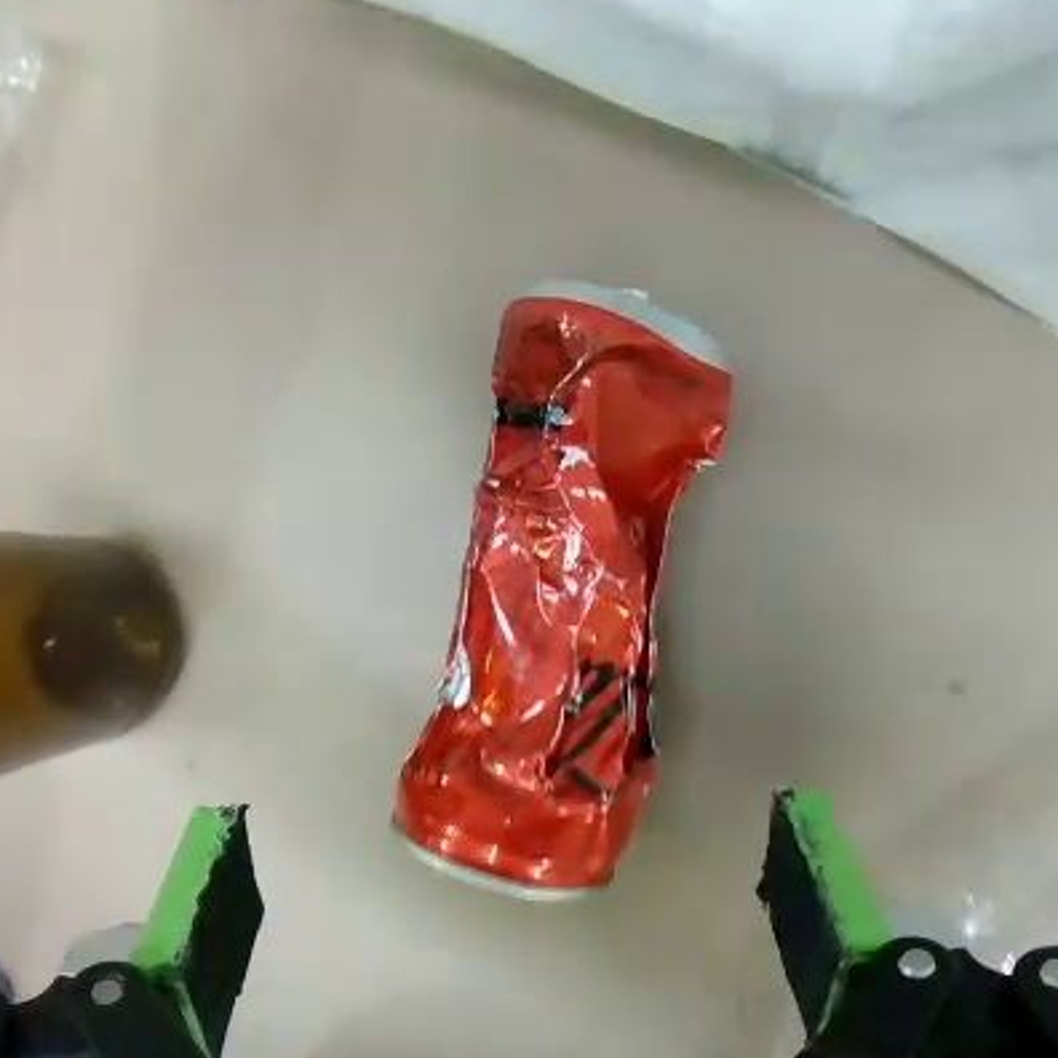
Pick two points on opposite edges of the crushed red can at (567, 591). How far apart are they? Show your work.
Physical span ≈ 12.6 cm
Opposite edges: (501, 885), (635, 291)
Apparent span = √((635 − 501)² + (885 − 291)²) = 609 px
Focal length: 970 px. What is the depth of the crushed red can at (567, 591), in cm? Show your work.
Depth = focal length × physical span ÷ apparent span = 970 × 12.6 ÷ 609 = 20.1 cm
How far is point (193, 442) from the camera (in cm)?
24.8
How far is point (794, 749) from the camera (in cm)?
22.7
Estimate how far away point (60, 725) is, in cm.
19.1
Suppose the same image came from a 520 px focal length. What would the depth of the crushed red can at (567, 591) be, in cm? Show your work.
Depth = focal length × physical span ÷ apparent span = 520 × 12.6 ÷ 609 = 10.8 cm
